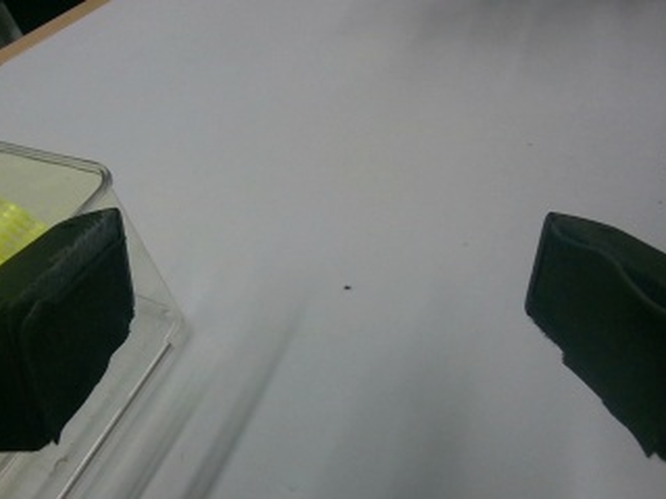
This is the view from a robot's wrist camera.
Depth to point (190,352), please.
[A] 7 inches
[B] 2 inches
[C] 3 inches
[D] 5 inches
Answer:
[A] 7 inches
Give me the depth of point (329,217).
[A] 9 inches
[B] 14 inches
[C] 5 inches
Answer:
[A] 9 inches
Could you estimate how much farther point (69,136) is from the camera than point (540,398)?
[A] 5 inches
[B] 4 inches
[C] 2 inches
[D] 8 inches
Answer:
[A] 5 inches
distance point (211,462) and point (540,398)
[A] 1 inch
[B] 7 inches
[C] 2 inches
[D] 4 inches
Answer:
[D] 4 inches
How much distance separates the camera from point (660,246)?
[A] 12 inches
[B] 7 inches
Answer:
[B] 7 inches
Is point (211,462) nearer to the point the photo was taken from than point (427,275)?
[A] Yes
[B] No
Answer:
[A] Yes
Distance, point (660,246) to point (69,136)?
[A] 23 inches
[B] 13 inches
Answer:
[B] 13 inches
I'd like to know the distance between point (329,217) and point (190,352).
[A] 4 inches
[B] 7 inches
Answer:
[A] 4 inches
